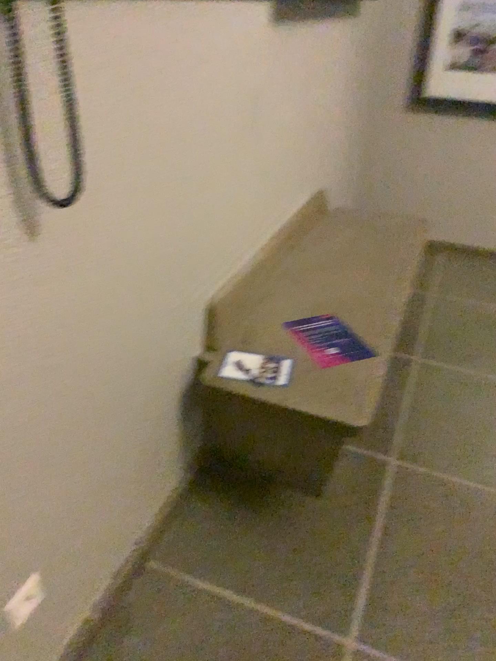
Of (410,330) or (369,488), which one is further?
(410,330)

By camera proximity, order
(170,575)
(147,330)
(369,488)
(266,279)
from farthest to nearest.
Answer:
(266,279) > (369,488) > (170,575) > (147,330)

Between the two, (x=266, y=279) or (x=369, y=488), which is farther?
(x=266, y=279)

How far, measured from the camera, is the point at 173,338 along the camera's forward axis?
1.50 m

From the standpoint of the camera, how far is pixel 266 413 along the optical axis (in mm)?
1646

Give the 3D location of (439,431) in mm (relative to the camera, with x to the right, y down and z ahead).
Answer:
(725, 407, 2072)

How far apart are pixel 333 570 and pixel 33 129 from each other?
1.35 meters

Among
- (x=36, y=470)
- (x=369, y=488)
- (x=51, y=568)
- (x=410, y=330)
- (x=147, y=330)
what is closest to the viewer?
(x=36, y=470)

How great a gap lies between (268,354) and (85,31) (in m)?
1.01

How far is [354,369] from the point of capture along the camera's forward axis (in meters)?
1.61

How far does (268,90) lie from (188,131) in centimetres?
56

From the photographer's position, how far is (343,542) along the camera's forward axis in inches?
64.4

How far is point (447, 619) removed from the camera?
1445mm

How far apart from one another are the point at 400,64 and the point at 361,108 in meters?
0.32

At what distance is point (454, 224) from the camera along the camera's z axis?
3498 millimetres

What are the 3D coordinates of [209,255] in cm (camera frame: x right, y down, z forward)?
(-11, -20, 160)

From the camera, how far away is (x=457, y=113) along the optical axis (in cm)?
319

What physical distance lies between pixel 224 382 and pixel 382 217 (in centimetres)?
158

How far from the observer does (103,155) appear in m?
1.02

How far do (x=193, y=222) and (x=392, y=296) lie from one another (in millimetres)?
887

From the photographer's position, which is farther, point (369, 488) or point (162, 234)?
point (369, 488)

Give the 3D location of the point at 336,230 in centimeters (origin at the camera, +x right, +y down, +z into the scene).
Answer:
(42, -44, 261)

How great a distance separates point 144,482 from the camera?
1.52 m
